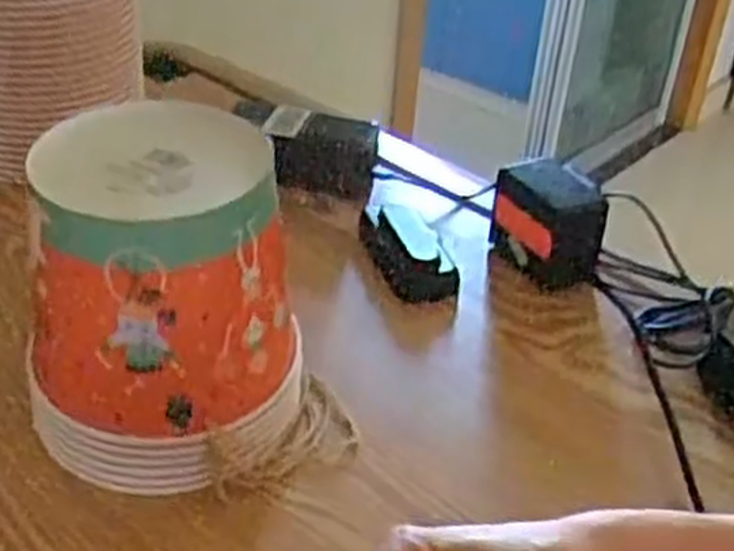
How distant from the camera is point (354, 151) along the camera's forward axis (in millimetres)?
812

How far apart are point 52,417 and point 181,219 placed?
15.7 cm

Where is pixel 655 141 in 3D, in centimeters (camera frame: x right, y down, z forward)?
(80.0, -37.1, 280.7)

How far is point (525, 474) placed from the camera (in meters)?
0.599

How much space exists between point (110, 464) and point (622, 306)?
0.367 meters

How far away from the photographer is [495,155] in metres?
2.578

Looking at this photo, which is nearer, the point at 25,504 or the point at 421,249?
the point at 25,504

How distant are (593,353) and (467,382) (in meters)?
0.091

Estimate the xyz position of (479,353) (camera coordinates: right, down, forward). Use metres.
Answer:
(0.077, 0.054, 0.690)

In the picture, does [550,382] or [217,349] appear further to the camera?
[550,382]

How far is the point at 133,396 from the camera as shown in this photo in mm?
522

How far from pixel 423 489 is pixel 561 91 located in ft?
6.792

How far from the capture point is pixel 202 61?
42.70 inches

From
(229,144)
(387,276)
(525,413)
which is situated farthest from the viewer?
(387,276)

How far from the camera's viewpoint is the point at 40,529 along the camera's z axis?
0.529 metres

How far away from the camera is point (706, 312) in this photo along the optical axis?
703 millimetres

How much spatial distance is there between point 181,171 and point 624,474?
31.4cm

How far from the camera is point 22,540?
0.523 m

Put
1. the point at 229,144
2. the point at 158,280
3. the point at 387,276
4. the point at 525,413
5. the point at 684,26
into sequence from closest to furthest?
the point at 158,280 < the point at 229,144 < the point at 525,413 < the point at 387,276 < the point at 684,26

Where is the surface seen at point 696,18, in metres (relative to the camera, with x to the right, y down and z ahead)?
(0.853, -0.666, 2.627)

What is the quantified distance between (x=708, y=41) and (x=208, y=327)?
250.5 centimetres

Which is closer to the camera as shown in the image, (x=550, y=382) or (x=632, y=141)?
(x=550, y=382)

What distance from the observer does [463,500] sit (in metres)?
0.580
